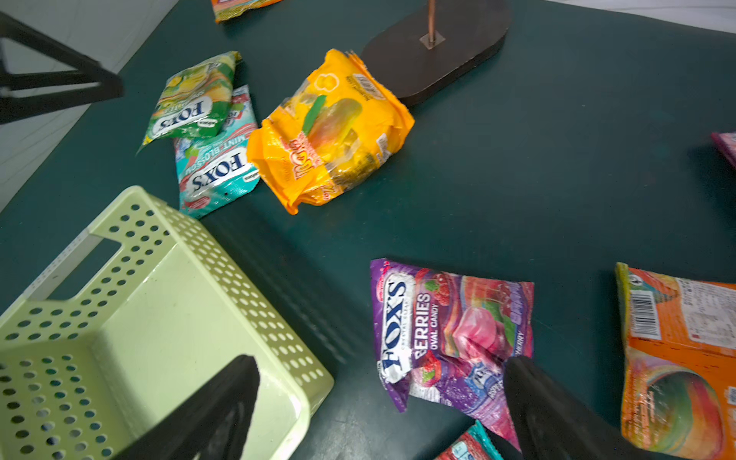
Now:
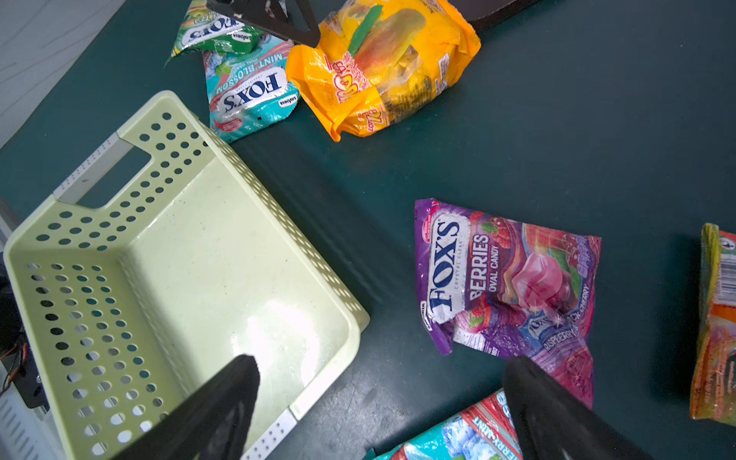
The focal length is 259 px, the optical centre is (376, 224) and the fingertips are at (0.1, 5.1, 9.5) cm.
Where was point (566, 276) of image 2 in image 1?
[500, 326]
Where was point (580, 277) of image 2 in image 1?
[514, 325]
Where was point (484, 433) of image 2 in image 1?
out of view
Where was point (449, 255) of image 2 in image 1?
[397, 315]
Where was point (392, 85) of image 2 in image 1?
[339, 162]
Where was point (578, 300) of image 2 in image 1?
[513, 347]
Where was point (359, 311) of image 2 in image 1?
[319, 377]
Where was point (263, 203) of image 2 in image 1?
[221, 282]
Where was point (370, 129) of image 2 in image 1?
[326, 198]
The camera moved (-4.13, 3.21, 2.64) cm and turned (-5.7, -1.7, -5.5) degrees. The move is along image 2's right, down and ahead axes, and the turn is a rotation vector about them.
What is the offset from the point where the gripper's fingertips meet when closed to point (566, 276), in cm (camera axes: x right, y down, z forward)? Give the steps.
Match in image 1: (500, 326)
Lens distortion: small
With the camera's turn undone = (500, 326) rotated by (5.7, 1.7, 5.5) degrees = (496, 310)
Parallax in x = 496 - 566 = -70 px
Pixels from centre = 496 - 376 = 120 px
Depth = (focal length × move right - pixels from centre × move ahead) / parallax = (259 × (-4.13) - 120 × 2.64) / (-70) = (-1069.67 - 316.8) / (-70) = -1386.47 / (-70) = 19.8 cm
Right of the camera ≈ 14.6 cm
Down from the camera ≈ 3.7 cm
Offset = (right, down, depth) - fingertips = (14.6, 3.7, 19.8) - (0.1, 5.1, 9.5) = (14.5, -1.4, 10.3) cm
Between the fingers? no
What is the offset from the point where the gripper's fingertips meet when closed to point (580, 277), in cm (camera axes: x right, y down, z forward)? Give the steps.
Match in image 1: (514, 325)
Lens distortion: small
With the camera's turn undone = (514, 325) rotated by (5.7, 1.7, 5.5) degrees = (510, 310)
Parallax in x = 510 - 580 = -70 px
Pixels from centre = 510 - 376 = 134 px
Depth = (focal length × move right - pixels from centre × move ahead) / parallax = (259 × (-4.13) - 134 × 2.64) / (-70) = (-1069.67 - 353.76) / (-70) = -1423.43 / (-70) = 20.3 cm
Right of the camera ≈ 16.1 cm
Down from the camera ≈ 3.9 cm
Offset = (right, down, depth) - fingertips = (16.1, 3.9, 20.3) - (0.1, 5.1, 9.5) = (16.0, -1.2, 10.8) cm
Between the fingers? no
